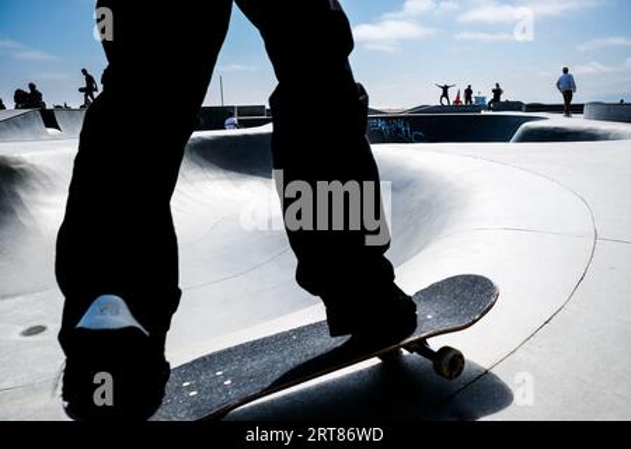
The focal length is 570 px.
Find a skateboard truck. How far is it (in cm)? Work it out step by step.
Pixel: (438, 358)
Edges: (382, 355), (463, 365)
Size in pixels = √((463 - 382)² + (365 - 355)²) = 82 px
Actual size ≈ 13.4 cm
Depth = focal length · actual size / size in pixels = 570 · 13.4 / 82 = 93.1 cm
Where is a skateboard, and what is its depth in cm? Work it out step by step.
Pixel: (319, 354)
Edges: (153, 418), (495, 300)
Size in pixels = √((495 - 153)² + (418 - 300)²) = 362 px
Actual size ≈ 64.7 cm
Depth = focal length · actual size / size in pixels = 570 · 64.7 / 362 = 101.9 cm
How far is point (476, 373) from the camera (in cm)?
100.1
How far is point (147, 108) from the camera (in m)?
0.881
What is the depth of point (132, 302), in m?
0.843
